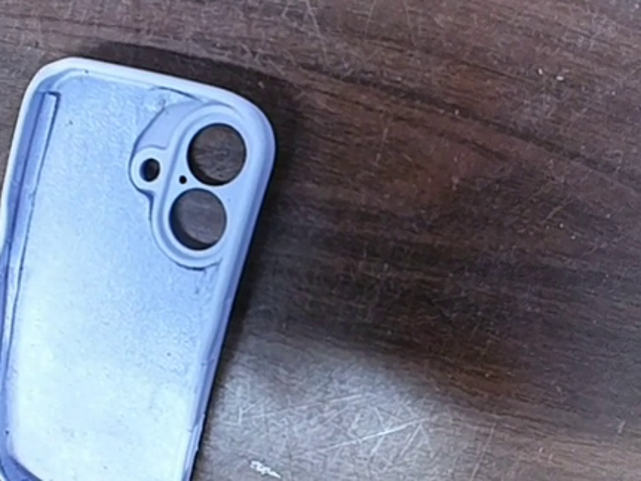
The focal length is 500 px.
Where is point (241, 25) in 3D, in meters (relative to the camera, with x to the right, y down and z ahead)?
(-0.020, -0.056, 0.122)

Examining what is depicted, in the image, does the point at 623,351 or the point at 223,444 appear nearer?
the point at 623,351

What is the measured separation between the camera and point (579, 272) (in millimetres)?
117

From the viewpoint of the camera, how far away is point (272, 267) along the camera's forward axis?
129mm

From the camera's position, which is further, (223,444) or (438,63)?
(223,444)

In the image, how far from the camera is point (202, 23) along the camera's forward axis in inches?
4.87

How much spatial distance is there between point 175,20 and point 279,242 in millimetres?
67

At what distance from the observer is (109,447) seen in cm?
14.2

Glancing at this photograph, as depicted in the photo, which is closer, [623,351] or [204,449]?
[623,351]

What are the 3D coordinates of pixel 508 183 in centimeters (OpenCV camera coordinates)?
(4.6, -1.4, 11.8)

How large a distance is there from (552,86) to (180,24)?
3.86 inches

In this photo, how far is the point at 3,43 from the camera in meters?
0.13

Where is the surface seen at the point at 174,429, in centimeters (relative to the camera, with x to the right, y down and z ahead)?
(-4.3, 5.5, 13.7)

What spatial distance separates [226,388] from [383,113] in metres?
0.09

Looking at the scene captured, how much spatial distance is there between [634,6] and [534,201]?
6.2 cm

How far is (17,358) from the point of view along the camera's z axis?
0.14 m

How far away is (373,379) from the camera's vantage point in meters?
0.13

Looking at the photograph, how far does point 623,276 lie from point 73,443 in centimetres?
17.5

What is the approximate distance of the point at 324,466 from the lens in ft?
0.44

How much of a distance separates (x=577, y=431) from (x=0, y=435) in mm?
191

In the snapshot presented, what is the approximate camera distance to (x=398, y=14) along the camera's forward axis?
0.12m
